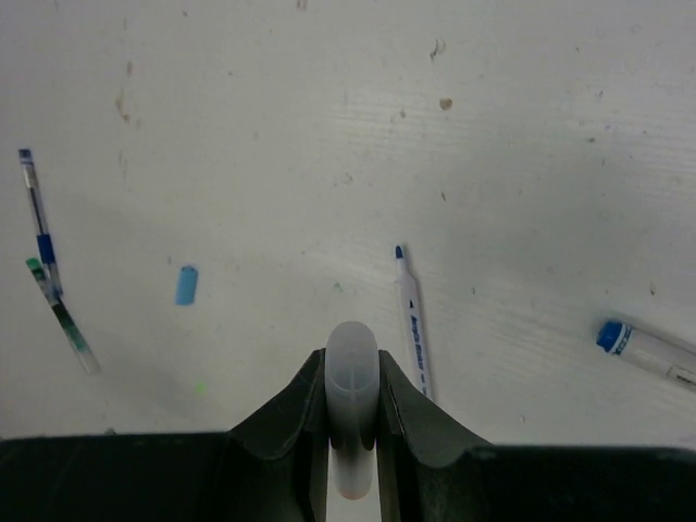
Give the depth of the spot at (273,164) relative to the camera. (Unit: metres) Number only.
0.278

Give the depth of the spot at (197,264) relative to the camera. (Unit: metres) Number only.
0.331

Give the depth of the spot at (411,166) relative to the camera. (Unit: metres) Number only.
0.235

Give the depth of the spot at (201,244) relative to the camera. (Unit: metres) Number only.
0.324

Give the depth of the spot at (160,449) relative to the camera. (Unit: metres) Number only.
0.038

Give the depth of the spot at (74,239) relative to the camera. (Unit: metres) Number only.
0.406

